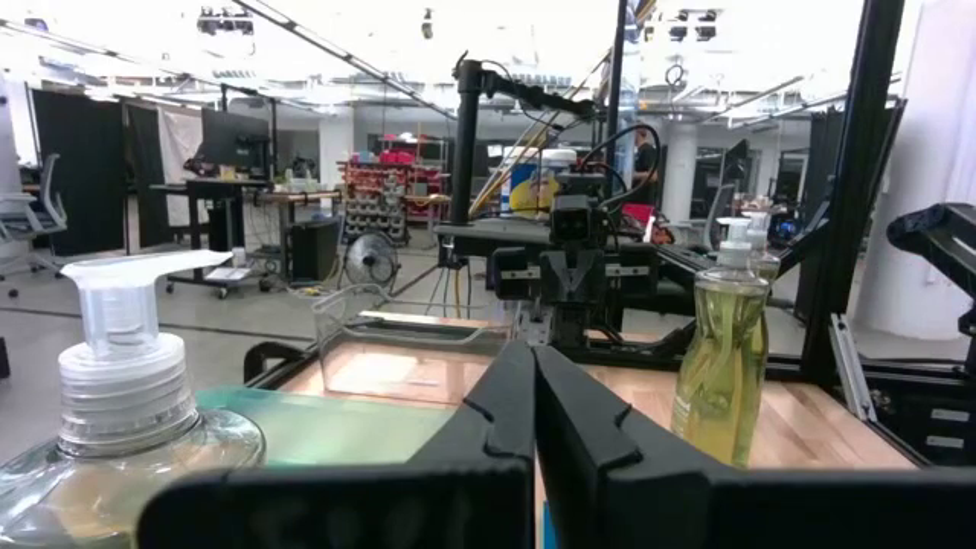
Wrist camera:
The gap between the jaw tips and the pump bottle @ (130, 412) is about 10.6 cm.
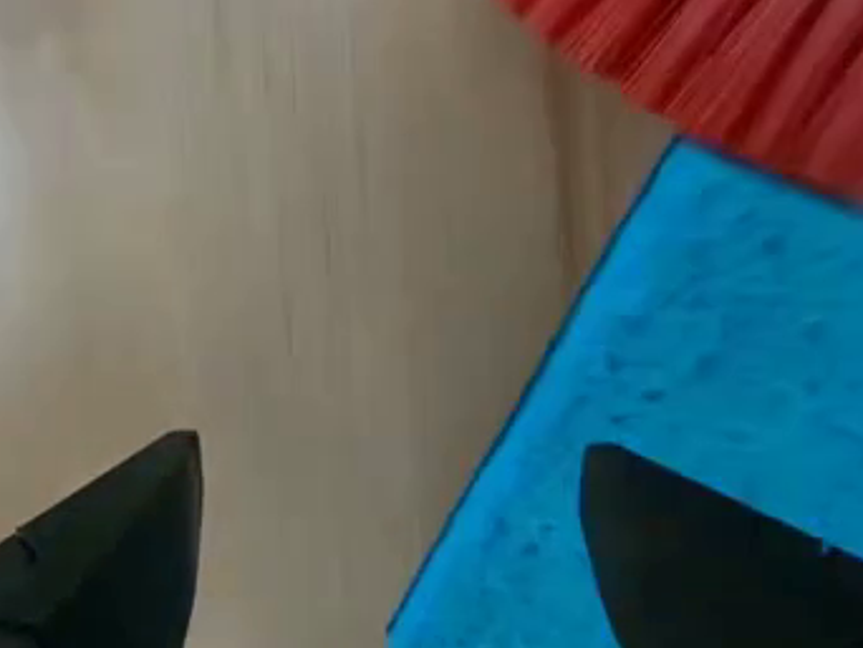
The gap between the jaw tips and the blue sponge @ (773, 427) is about 5.6 cm.
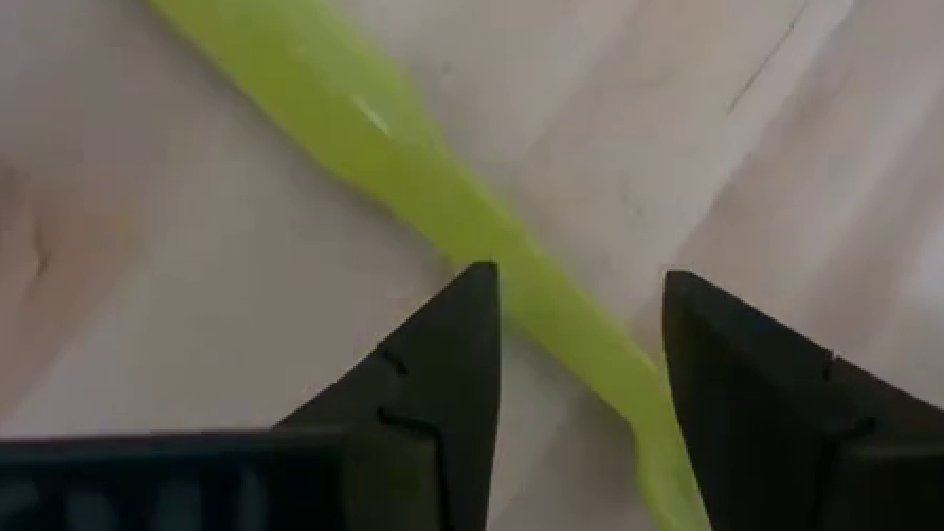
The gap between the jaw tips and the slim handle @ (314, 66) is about 5.8 cm.
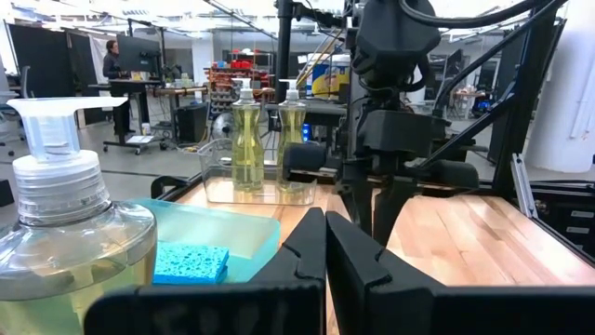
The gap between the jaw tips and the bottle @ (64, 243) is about 10.6 cm.
